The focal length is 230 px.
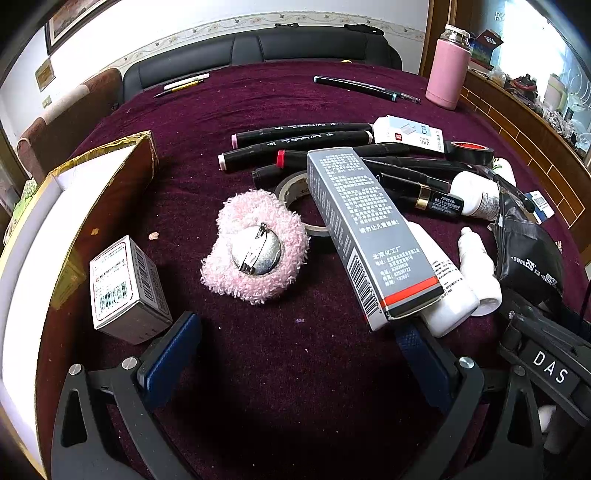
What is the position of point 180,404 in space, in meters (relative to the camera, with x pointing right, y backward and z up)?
(-0.060, -0.085, -0.081)

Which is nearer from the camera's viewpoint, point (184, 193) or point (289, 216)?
point (289, 216)

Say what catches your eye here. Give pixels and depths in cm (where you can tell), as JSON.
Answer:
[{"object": "empty box", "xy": [47, 229]}, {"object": "maroon tablecloth", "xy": [295, 369], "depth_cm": 9.8}]

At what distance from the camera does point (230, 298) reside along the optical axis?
0.12 metres

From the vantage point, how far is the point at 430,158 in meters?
0.19

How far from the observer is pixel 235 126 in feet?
0.74

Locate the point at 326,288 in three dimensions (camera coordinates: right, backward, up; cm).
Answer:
(1.7, -12.2, -2.2)

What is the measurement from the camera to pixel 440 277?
0.09 m

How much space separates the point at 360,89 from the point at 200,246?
0.34 metres

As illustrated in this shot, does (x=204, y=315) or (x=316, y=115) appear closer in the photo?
(x=204, y=315)

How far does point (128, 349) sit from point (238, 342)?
0.07m

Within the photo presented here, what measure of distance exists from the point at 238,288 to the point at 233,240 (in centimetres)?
2.3

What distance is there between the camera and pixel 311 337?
0.11 meters

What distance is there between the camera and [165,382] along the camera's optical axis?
6.5 cm

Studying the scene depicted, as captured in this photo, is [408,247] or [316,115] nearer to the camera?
[408,247]

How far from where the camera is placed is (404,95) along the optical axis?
289 mm

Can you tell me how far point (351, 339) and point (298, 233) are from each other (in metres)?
0.06

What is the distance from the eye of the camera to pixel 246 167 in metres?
0.18
